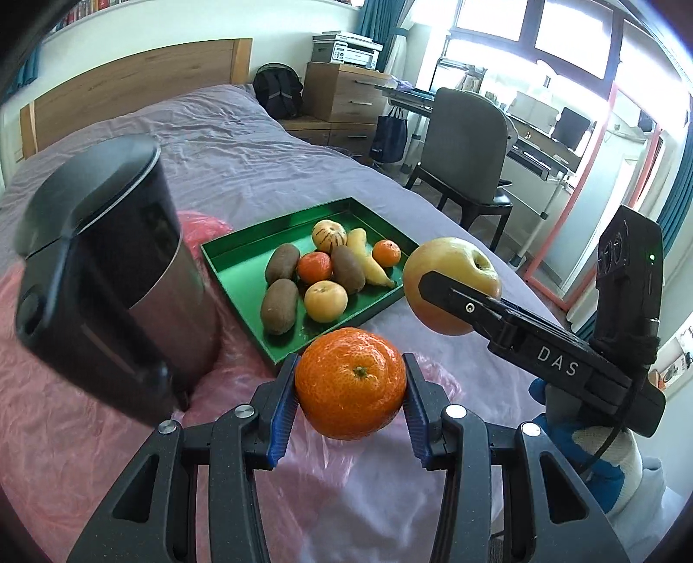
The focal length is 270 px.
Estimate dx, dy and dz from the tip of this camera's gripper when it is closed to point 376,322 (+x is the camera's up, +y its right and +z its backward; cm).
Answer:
(-0.3, 3.7, -20.5)

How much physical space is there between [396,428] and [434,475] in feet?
0.22

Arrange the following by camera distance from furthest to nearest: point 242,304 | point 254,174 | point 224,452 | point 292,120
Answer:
1. point 292,120
2. point 254,174
3. point 242,304
4. point 224,452

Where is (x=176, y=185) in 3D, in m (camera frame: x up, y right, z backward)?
(0.253, -0.403, -0.494)

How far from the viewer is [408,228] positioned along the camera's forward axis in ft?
1.64

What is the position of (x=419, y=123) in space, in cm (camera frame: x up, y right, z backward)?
(120.7, 51.0, -157.1)

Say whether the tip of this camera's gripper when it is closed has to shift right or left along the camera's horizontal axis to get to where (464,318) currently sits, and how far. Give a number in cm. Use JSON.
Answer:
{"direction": "right", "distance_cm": 6.3}

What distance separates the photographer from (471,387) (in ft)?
0.93

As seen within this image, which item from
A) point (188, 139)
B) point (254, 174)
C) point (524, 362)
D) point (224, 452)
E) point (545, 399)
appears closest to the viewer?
point (224, 452)

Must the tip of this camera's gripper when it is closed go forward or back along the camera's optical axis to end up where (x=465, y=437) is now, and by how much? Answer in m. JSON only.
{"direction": "back", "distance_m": 0.066}

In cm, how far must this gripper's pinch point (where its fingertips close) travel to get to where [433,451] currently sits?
7.2

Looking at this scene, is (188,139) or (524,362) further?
(188,139)

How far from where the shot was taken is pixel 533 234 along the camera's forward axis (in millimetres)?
1253

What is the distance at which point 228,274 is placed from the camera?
1.147 feet

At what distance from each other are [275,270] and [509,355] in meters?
0.29

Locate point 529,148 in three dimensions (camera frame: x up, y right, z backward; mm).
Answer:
(594, 749, -789)

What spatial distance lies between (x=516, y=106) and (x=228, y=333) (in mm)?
1765

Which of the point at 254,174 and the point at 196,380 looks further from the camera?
the point at 254,174

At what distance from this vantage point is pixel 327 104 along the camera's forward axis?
4.609 feet

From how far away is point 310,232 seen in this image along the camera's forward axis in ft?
1.46

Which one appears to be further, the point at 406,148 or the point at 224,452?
the point at 406,148

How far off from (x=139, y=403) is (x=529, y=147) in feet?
4.25

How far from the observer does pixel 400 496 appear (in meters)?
0.20

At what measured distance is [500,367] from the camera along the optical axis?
0.30 metres

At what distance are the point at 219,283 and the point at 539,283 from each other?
169.4 centimetres

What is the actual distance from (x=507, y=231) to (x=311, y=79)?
5.581ft

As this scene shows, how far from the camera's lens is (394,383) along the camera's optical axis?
0.09m
